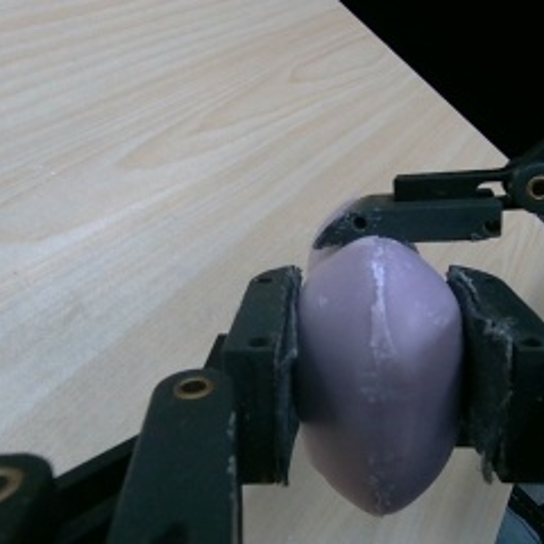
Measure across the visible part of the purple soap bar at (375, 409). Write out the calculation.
Actual size ≈ 4.5 cm
Opposite edges: (371, 513), (384, 239)
Size in the image = √((384 − 371)² + (513 − 239)²) = 274 px
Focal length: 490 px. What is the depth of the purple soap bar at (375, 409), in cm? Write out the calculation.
Distance from the camera = focal length × actual size ÷ size in the image = 490 × 4.5 ÷ 274 = 8.0 cm
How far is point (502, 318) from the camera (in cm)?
8.0
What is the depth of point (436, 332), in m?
0.080
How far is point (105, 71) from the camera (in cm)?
26.6
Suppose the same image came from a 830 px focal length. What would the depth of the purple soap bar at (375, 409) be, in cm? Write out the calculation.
Distance from the camera = focal length × actual size ÷ size in the image = 830 × 4.5 ÷ 274 = 13.6 cm
